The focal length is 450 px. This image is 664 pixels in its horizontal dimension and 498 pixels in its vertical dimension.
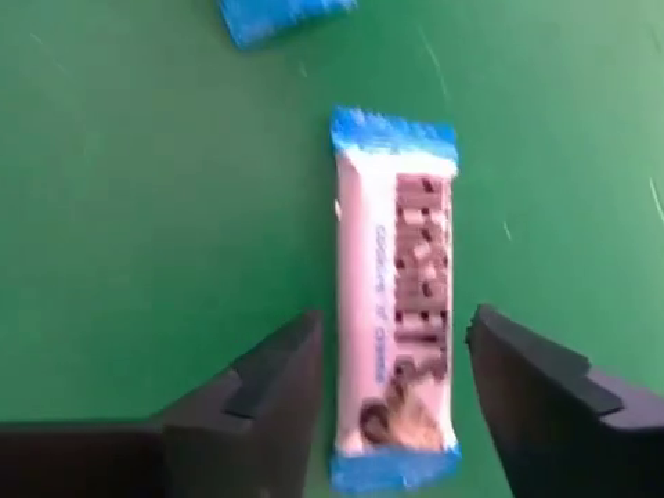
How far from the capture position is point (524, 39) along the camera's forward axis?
0.119 metres

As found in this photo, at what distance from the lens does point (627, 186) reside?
12.2 cm

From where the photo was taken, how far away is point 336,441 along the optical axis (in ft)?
0.361

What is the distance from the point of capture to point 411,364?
10.6 centimetres

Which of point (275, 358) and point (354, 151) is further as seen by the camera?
point (354, 151)

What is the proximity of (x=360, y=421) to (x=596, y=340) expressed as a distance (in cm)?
7.1

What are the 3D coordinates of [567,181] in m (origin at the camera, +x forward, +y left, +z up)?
(0.121, -0.066, 0.019)

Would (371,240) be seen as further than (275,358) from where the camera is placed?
Yes

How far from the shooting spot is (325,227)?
114mm

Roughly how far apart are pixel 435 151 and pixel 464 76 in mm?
24

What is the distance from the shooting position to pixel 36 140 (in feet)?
0.350

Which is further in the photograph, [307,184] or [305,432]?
[307,184]

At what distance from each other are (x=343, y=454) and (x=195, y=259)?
5.9 centimetres

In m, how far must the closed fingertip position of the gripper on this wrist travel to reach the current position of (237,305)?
0.041

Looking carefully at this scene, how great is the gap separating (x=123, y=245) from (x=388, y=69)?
78 millimetres

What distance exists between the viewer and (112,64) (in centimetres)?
10.9

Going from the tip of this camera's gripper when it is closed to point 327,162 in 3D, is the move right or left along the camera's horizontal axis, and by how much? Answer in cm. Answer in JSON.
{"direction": "left", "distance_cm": 1.8}

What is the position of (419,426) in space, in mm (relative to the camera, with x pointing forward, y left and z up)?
(107, -21, -43)

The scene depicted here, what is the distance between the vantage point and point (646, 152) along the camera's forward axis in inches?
4.85

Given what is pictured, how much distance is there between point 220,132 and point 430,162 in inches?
2.04

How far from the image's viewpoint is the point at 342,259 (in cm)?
10.8

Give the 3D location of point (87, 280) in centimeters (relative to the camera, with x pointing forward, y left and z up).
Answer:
(10.8, 5.7, -0.7)

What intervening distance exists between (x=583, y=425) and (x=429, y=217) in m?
0.058

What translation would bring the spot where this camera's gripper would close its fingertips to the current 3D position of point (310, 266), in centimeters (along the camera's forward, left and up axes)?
(0.5, 2.3, 1.4)

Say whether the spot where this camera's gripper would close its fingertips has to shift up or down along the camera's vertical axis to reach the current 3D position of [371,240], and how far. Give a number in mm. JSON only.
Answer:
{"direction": "up", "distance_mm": 21}
